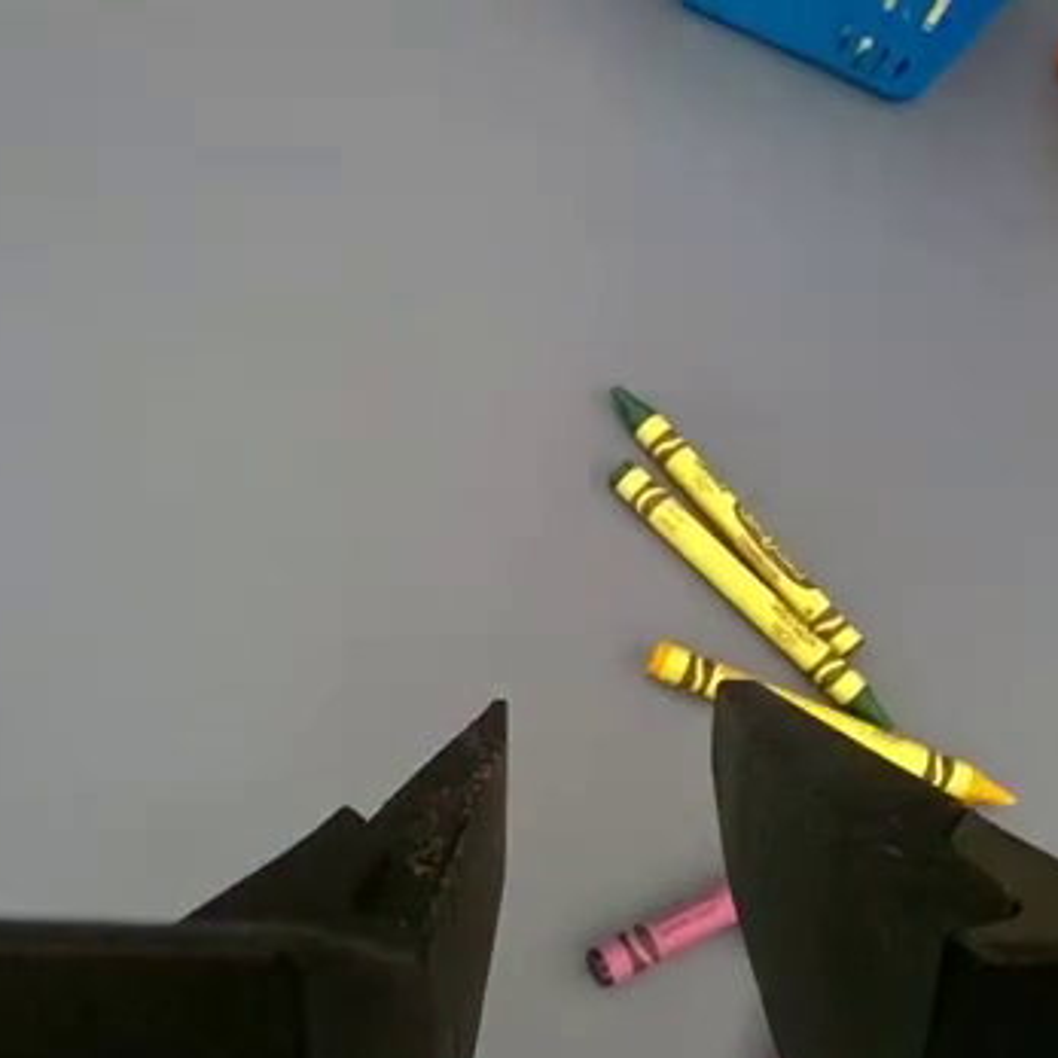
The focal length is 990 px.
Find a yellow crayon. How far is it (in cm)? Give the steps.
Position in the image: (654, 504)
Edges: (618, 469), (880, 721)
Span in the image = sqrt((880 - 618)^2 + (721 - 469)^2) = 364 px
Actual span: about 8.7 cm
Depth = focal length * actual span / span in the image = 990 * 8.7 / 364 = 23.7 cm
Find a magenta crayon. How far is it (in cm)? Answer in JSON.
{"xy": [641, 946], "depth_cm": 20.3}
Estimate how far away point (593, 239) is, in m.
0.285
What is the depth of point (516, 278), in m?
0.275
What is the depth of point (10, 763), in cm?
20.5
